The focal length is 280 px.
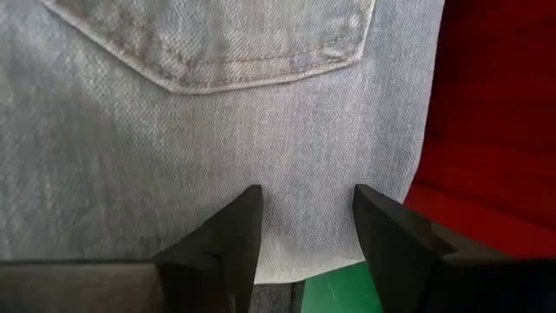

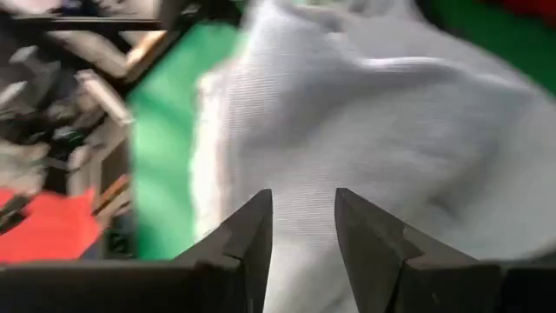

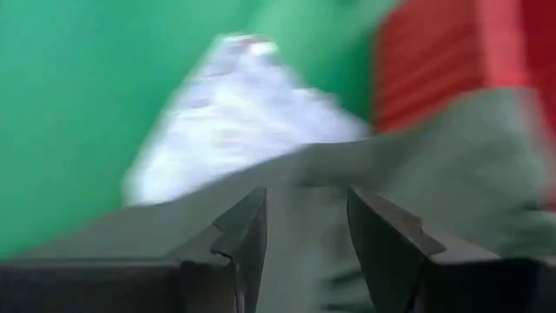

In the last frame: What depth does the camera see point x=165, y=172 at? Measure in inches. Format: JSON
{"value_in": 9.9}
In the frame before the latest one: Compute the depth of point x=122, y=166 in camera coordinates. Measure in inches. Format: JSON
{"value_in": 22.2}
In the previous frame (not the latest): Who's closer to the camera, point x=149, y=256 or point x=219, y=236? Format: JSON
{"value": "point x=219, y=236"}
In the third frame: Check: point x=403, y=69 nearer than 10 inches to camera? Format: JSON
{"value": false}
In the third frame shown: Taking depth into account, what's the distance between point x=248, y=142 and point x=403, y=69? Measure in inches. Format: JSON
{"value_in": 11.1}
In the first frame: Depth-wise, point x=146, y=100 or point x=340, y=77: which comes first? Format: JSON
{"value": "point x=146, y=100"}
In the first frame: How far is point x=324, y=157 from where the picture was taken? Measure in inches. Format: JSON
{"value_in": 4.4}
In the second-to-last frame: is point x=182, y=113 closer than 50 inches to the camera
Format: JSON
{"value": true}
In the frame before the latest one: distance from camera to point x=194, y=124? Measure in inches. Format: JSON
{"value_in": 18.9}
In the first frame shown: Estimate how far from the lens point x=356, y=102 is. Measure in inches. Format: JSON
{"value_in": 4.4}
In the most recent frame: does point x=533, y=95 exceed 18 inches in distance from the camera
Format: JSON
{"value": true}
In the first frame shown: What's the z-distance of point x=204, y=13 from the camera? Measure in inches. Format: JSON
{"value_in": 3.5}
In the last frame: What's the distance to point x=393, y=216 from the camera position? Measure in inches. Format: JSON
{"value_in": 3.0}
